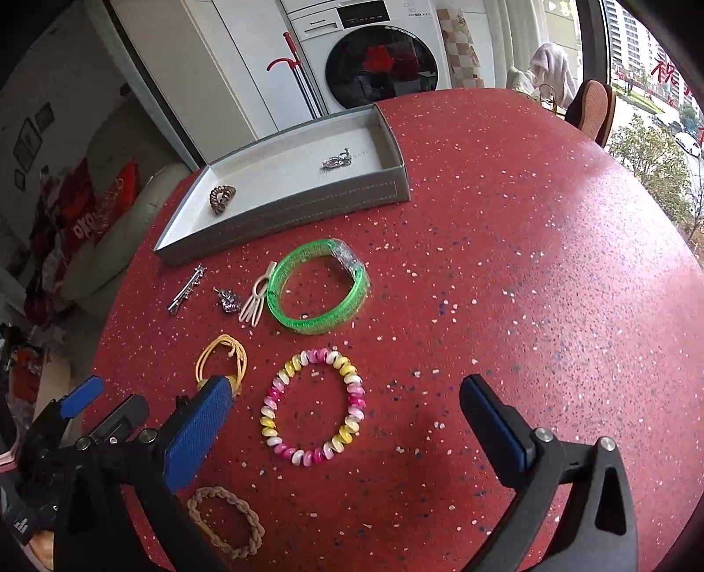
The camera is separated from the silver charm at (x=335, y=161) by 11 inches.
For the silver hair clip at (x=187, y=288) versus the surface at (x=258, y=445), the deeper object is the silver hair clip at (x=187, y=288).
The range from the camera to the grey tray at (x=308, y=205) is 9 inches.
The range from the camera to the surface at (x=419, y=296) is 7 inches.
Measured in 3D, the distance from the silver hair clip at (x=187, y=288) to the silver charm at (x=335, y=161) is 8 inches.
